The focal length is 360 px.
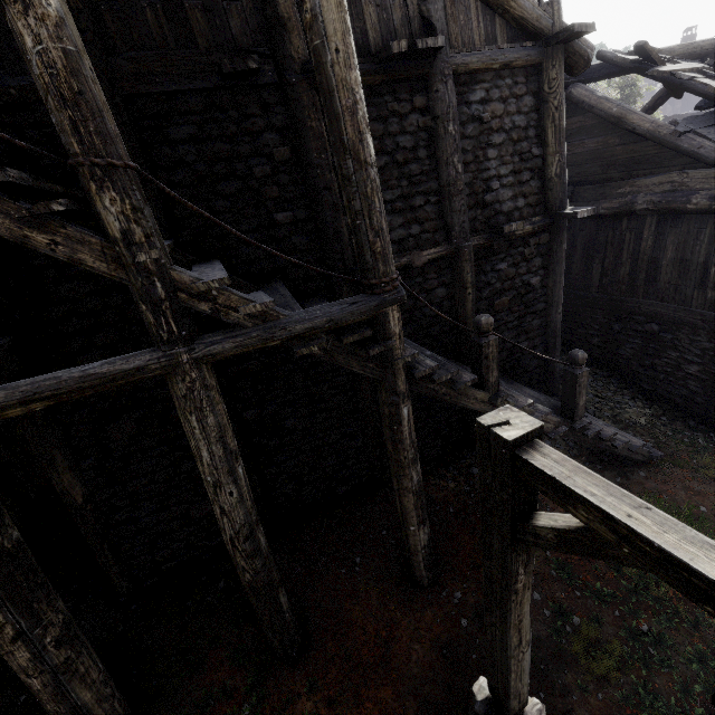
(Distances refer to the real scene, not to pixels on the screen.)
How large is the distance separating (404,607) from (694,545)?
5.54 metres

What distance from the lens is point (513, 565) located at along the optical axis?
2648 mm

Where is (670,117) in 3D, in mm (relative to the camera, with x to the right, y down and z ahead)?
(25708, -19659, 29328)

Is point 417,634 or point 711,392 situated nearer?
point 417,634

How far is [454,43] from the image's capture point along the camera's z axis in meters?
5.80

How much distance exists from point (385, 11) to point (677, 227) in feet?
25.3

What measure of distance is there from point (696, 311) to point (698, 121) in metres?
4.13

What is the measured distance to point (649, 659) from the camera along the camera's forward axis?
4844 mm

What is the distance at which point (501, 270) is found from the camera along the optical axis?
292 inches

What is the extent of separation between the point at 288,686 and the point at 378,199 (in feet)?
21.9

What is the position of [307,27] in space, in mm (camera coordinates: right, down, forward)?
(-457, -3037, 3289)

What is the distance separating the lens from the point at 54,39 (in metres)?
2.60

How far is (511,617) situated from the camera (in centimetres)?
291

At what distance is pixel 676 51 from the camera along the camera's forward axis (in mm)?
9805

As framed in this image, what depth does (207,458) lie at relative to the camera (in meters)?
3.96

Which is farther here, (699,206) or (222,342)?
(699,206)

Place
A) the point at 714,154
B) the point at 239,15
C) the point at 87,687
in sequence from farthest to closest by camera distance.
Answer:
the point at 714,154
the point at 239,15
the point at 87,687

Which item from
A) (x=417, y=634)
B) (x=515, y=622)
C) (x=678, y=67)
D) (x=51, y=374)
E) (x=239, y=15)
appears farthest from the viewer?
(x=678, y=67)

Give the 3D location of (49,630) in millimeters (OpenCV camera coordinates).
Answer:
(-3373, 2994, 3918)

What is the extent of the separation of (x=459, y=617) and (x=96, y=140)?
7487mm

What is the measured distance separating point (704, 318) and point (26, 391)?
11753 mm

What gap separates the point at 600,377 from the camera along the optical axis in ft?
33.4

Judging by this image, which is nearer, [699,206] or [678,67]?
[699,206]
